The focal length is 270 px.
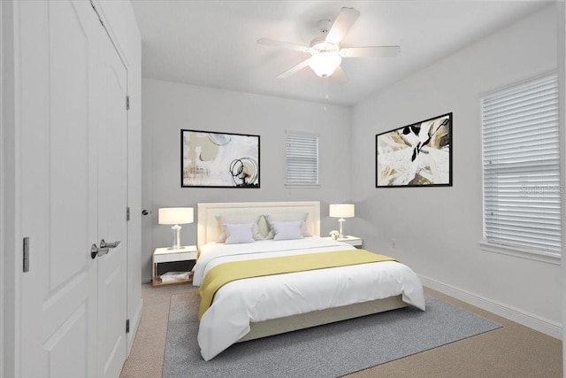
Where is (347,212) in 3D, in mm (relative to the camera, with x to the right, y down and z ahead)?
(1083, 388, 4551)

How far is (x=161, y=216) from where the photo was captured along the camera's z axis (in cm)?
365

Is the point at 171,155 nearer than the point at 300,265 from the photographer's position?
No

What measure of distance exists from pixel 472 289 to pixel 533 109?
199 centimetres

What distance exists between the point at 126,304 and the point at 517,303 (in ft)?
11.8

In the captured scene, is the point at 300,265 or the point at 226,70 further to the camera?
the point at 226,70

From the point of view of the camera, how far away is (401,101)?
13.3 ft

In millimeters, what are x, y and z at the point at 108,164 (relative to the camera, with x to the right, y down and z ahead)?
(-1070, -152, 1650)

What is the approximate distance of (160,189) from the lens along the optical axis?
4.01 meters

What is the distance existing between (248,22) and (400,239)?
352cm

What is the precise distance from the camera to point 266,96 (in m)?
4.67

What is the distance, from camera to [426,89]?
364cm

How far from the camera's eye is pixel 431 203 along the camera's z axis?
3.60 m

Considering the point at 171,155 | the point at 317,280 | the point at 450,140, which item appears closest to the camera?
the point at 317,280

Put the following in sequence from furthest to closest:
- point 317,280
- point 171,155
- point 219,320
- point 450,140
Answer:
1. point 171,155
2. point 450,140
3. point 317,280
4. point 219,320

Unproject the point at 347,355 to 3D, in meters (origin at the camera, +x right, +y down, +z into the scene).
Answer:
(0.51, 1.32, 2.14)

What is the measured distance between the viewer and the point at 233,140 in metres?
4.42

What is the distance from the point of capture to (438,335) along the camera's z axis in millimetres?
2410

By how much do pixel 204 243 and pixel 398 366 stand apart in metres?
3.00

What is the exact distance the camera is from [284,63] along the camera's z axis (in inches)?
138

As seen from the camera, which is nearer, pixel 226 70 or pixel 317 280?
pixel 317 280

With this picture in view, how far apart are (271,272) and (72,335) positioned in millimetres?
1598

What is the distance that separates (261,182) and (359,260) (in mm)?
2265
